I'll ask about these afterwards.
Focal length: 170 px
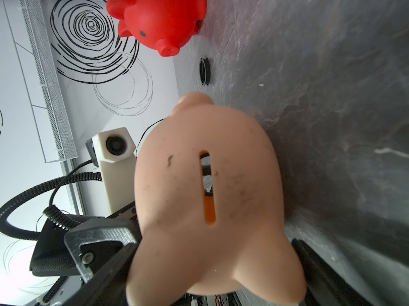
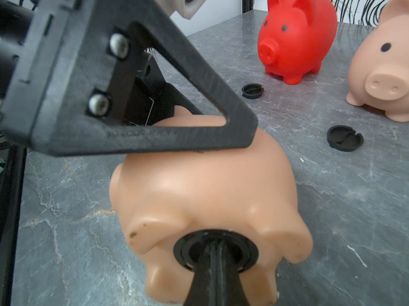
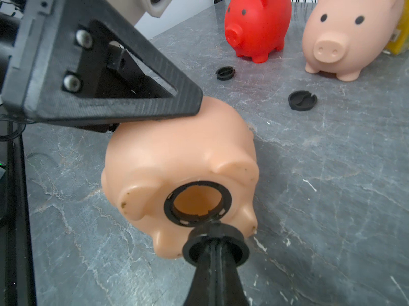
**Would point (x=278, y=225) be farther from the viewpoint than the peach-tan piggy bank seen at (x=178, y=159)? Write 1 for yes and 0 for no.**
1

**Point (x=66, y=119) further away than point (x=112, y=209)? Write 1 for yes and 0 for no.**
0

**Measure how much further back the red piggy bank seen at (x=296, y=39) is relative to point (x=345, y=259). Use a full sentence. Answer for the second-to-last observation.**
Taking point (x=345, y=259) as the reference, the red piggy bank seen at (x=296, y=39) is farther away by 98 millimetres.

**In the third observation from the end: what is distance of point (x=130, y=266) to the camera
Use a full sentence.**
Point (x=130, y=266) sits 85 millimetres from the camera.

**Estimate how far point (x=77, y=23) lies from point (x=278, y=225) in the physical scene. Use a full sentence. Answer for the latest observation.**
distance from point (x=278, y=225) to point (x=77, y=23) is roughly 184 millimetres

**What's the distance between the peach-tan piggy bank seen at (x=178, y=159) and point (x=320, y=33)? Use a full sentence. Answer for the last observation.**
In the real scene, the peach-tan piggy bank seen at (x=178, y=159) and point (x=320, y=33) are separated by 240 millimetres, point to point.

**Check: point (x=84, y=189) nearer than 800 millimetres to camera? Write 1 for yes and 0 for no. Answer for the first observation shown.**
1

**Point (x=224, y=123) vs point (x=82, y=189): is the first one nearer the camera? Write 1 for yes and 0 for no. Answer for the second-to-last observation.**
1

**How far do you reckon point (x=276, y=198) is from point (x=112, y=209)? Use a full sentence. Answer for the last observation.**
The Euclidean distance from point (x=276, y=198) to point (x=112, y=209) measures 179 millimetres.

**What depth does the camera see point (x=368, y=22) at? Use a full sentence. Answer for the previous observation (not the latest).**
Relative to the camera, point (x=368, y=22) sits at a depth of 397 millimetres.

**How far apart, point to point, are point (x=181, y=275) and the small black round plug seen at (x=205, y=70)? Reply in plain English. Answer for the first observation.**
Straight-line distance, point (x=181, y=275) to the small black round plug seen at (x=205, y=70): 236 millimetres.

